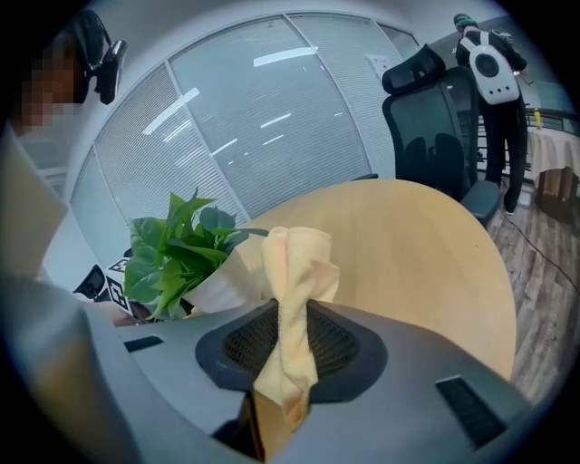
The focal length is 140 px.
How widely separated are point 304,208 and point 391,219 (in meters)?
0.355

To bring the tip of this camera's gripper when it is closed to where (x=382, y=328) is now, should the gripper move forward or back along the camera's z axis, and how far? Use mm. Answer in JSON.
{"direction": "back", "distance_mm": 54}

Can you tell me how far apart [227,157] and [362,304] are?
1.083 meters

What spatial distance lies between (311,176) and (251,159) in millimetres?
457

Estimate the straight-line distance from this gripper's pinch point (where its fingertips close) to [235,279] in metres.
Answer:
0.093

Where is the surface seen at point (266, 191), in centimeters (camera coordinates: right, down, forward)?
(-18.7, -29.2, 98.2)

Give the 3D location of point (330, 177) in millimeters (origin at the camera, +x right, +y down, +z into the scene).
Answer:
(301, -427, 1022)

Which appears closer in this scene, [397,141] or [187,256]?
[187,256]

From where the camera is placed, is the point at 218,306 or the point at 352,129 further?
the point at 352,129

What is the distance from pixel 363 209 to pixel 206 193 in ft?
3.385

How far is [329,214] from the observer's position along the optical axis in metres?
0.396

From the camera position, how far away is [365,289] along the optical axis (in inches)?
6.06

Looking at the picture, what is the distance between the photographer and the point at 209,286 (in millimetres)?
140

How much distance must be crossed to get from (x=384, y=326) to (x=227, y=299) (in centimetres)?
17.1

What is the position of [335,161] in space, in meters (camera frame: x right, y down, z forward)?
(0.343, -0.547, 0.987)

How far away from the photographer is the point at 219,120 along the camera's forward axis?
74.8 centimetres

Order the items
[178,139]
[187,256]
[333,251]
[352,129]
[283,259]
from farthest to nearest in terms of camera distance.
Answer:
[352,129]
[178,139]
[333,251]
[187,256]
[283,259]

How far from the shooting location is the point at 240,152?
2.811 feet

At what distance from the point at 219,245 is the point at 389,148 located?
151.3cm

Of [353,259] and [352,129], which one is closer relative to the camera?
[353,259]

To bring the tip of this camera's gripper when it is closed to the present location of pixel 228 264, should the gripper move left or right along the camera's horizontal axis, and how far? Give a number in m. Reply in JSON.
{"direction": "left", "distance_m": 0.072}

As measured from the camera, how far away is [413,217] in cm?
21.0

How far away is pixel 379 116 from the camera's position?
0.884m

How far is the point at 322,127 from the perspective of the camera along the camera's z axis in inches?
34.70

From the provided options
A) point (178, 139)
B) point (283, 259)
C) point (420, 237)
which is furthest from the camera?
point (178, 139)

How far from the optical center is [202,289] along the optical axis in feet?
0.441

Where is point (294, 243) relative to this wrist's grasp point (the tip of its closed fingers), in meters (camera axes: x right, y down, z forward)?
(0.009, -0.043, 0.001)
